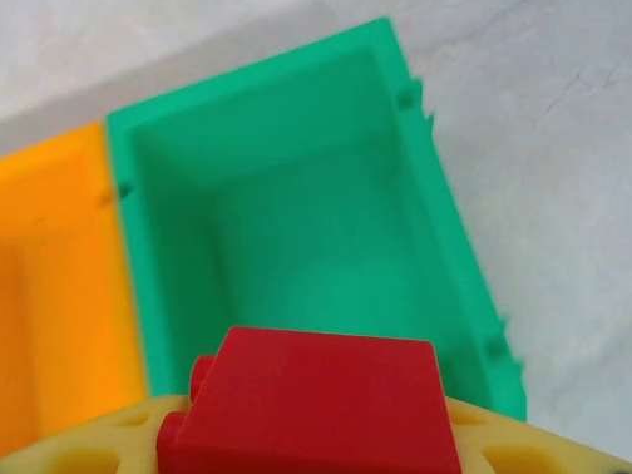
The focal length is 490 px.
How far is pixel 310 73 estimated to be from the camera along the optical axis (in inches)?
7.38

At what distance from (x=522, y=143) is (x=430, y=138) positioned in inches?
3.71

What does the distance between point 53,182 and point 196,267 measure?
75 millimetres

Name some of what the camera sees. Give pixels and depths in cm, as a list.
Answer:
- red lego (311, 424): 6.0 cm

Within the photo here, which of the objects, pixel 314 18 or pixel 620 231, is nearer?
pixel 620 231

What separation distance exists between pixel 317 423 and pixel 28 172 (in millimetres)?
196

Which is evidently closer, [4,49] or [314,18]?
[314,18]

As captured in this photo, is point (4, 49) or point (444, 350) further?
point (4, 49)

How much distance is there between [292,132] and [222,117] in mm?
38

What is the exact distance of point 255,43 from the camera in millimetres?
279

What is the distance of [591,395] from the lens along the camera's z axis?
0.218 meters

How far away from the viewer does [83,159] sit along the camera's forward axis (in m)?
0.203

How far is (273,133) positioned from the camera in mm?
224

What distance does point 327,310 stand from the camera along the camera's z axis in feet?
0.791

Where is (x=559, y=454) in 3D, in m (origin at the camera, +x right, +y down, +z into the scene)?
(0.033, 0.029, 0.068)

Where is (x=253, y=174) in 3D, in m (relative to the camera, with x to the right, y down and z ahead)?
(-0.033, -0.033, 0.261)

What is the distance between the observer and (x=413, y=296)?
0.235m

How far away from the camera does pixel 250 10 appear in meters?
0.284
